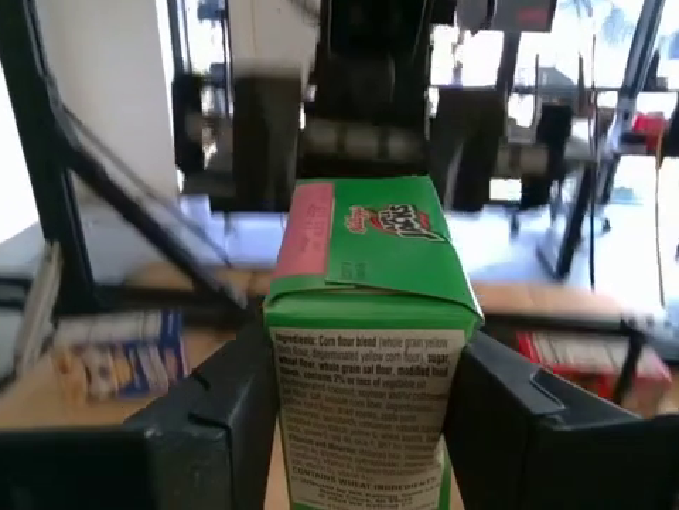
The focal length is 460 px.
Operator: Which would the camera see as farther away: point (98, 325) or point (266, 267)?
Robot: point (266, 267)
Operator: Which would the camera see as farther away: point (474, 329) or point (82, 417)?
Robot: point (82, 417)
Operator: Which would the camera see as farther away: point (270, 159) or point (38, 398)?
Robot: point (38, 398)
Operator: Estimate the distance that separates point (82, 417) and point (38, 398). Use cm.
Robot: 6.3cm
Operator: What's the distance to point (123, 403) from the camera position? Use cm.
Robot: 44.5cm
Operator: What is the true 3D distance from point (474, 329) to point (266, 267)? Use cm.
Robot: 64.6cm
Operator: Next, the distance between point (270, 159) and point (123, 403). Use cm.
Robot: 35.2cm
